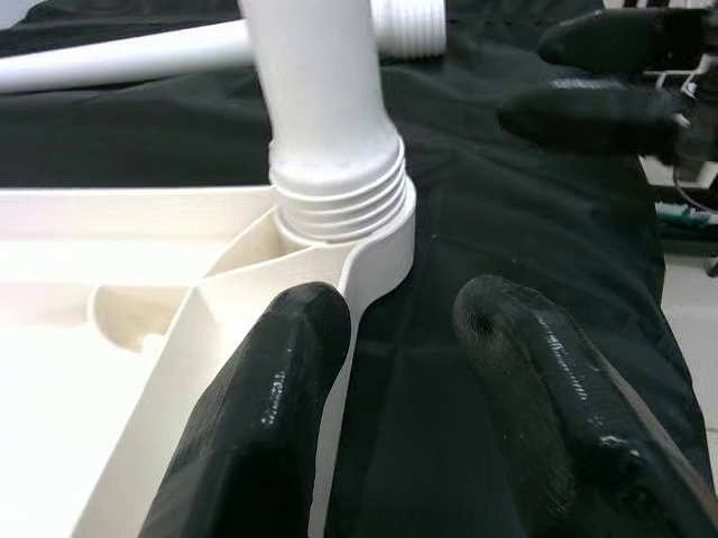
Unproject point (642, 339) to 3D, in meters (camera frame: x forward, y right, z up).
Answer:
(0.167, 0.102, -0.026)

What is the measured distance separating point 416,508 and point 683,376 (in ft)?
0.339

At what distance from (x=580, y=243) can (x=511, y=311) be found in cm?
14.4

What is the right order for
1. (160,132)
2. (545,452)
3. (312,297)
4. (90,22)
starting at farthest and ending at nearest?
1. (90,22)
2. (160,132)
3. (312,297)
4. (545,452)

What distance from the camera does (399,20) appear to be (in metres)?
0.325

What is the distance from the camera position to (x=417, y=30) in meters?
0.328

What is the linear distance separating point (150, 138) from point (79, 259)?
0.361 feet

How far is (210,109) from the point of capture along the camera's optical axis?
0.313 m

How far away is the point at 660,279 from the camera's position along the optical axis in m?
0.184

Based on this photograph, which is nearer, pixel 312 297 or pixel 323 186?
pixel 312 297

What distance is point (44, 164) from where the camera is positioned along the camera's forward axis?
0.930 feet

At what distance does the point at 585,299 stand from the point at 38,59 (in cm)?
42.3

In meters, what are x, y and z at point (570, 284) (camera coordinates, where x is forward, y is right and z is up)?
(0.186, 0.084, -0.007)

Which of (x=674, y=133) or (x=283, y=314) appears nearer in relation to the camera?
(x=283, y=314)

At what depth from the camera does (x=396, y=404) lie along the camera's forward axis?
0.159 meters

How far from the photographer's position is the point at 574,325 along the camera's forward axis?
0.236ft

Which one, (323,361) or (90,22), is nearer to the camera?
(323,361)

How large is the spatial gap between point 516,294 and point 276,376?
44 mm

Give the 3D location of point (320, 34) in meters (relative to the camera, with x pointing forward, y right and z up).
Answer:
(0.130, -0.012, 0.066)

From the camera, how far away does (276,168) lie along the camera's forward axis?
16.2 cm

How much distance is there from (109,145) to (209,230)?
134 millimetres

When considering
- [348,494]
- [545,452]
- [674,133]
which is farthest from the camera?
[674,133]

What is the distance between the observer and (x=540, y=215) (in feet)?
0.699
